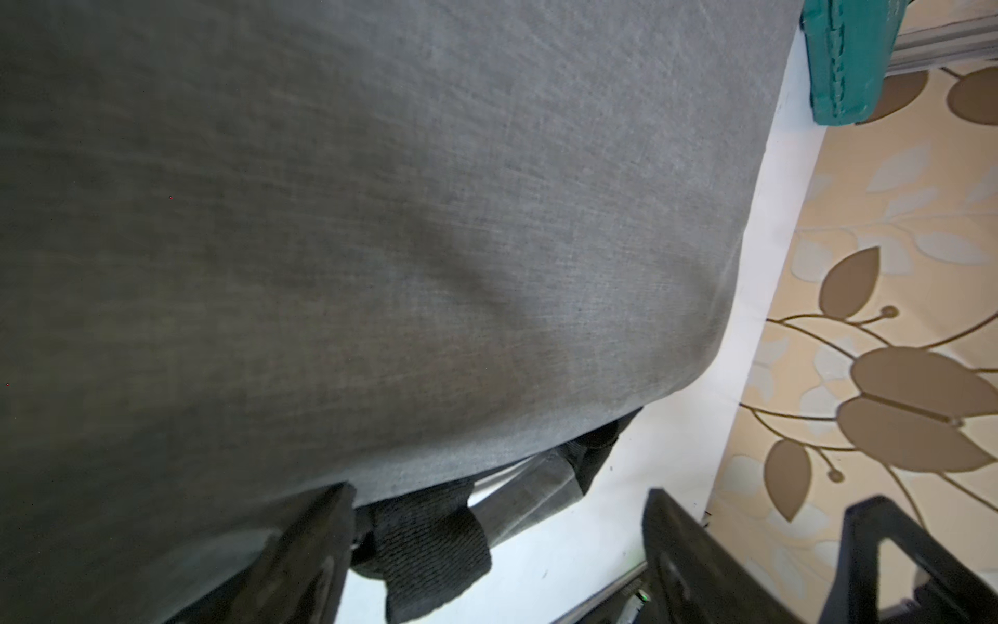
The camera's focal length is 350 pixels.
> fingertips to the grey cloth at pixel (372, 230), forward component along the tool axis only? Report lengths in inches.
0.5
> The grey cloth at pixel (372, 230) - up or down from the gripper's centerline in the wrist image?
up
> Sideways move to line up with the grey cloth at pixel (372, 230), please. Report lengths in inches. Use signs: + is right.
-1.1
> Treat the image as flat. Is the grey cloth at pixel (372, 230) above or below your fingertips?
above
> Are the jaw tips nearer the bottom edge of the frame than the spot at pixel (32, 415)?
yes
